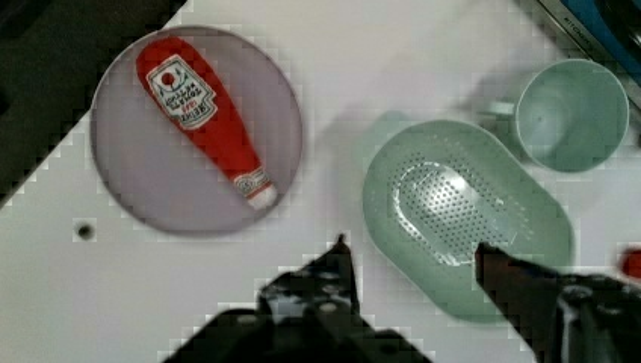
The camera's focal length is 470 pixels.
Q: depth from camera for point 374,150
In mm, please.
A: 543
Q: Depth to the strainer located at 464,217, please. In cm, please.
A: 54.4
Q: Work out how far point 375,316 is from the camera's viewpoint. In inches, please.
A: 21.5
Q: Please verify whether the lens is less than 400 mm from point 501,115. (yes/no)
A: no
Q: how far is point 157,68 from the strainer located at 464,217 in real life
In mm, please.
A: 376
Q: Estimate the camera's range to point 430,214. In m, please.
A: 0.545
